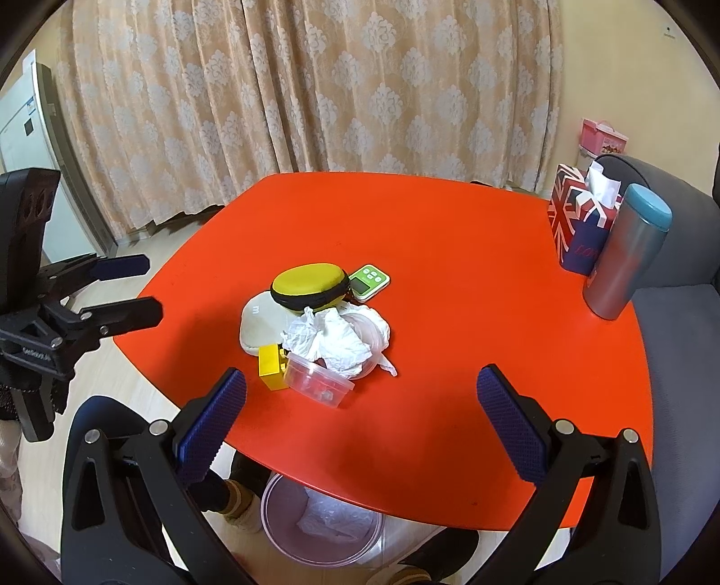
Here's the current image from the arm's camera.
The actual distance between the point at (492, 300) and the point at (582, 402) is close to 0.15 m.
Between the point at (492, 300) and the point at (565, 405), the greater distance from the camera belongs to the point at (492, 300).
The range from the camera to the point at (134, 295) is 1.18 m.
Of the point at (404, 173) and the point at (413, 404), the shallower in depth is the point at (413, 404).
